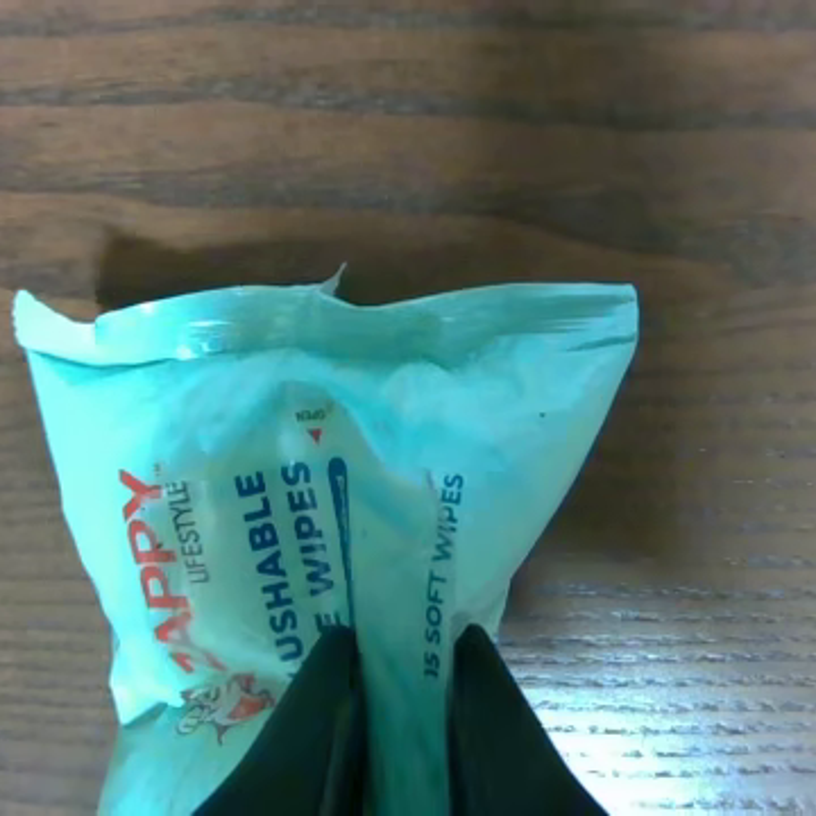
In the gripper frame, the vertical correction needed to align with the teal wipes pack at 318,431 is 2 cm up.
